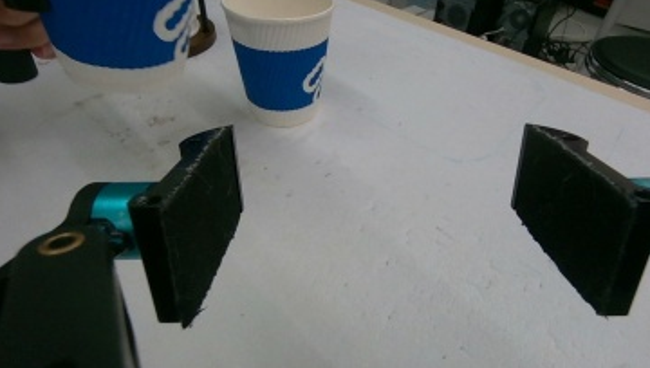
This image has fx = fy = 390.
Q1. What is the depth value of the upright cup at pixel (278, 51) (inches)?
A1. 10.4 in

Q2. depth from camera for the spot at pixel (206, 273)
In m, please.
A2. 0.089 m

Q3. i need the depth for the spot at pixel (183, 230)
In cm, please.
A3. 7.8 cm

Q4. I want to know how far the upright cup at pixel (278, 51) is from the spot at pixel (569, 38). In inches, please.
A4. 90.4 in

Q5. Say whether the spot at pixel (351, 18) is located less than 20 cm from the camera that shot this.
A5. nope

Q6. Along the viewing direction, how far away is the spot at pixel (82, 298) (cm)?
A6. 5.6 cm

